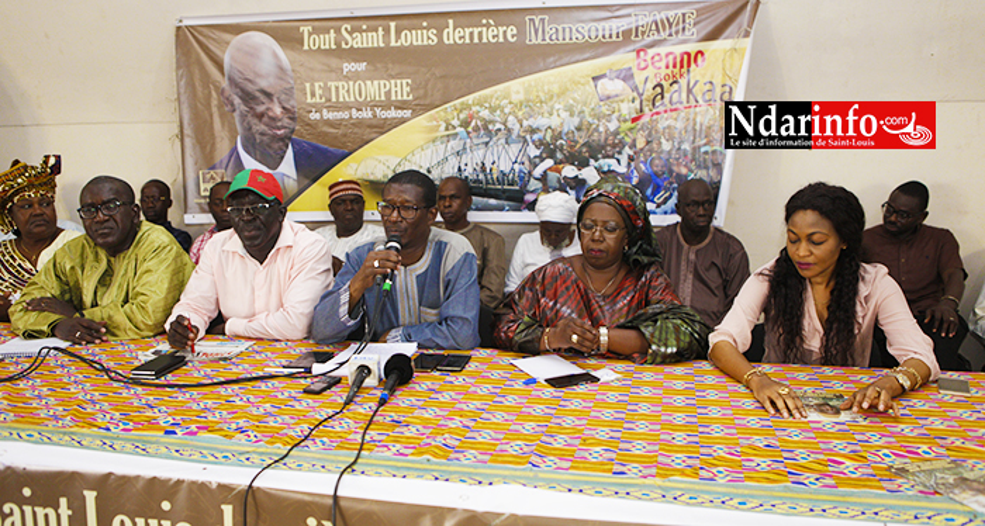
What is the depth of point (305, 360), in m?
2.25
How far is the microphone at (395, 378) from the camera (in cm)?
191.5
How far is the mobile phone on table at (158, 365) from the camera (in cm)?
213.4
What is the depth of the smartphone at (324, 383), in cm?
193.4
